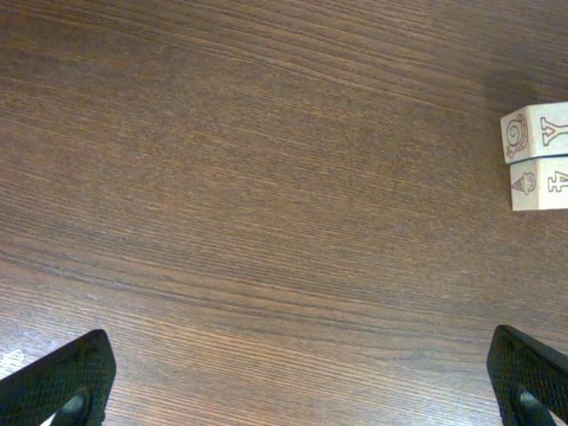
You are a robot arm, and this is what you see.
(1) How far does the surface at 336,83 lie from the point of view of this shot (metres)?
Solution: 0.251m
(2) Tell me how far into the scene the surface at 327,51 sits, measured from the camera. Give it in metres.
Solution: 0.252m
(3) Estimate the distance that separates the surface at 336,83 and the surface at 40,160. Give it in metres.
Solution: 0.200m
(4) How distant is the surface at 414,81 from the surface at 376,289 (metres)?
Solution: 0.139m
(5) Find the depth of the surface at 239,109. Give it in metres.
Solution: 0.254m
(6) What's the distance to the surface at 376,289 from the camera position (metres)?
Solution: 0.247m
